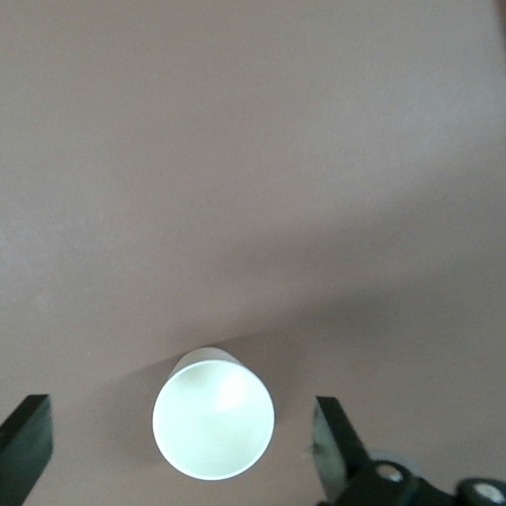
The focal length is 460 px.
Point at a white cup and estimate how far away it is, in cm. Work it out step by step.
Location: (198, 441)
Endpoints: (175, 468), (249, 370)
Size in the image = sqrt((249 - 175)**2 + (468 - 370)**2) = 123 px
True size ~ 7.4 cm
Distance = focal length * true size / size in the image = 460 * 7.4 / 123 = 27.7 cm
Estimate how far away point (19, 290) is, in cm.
35.9
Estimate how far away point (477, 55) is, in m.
0.383
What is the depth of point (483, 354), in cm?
38.5
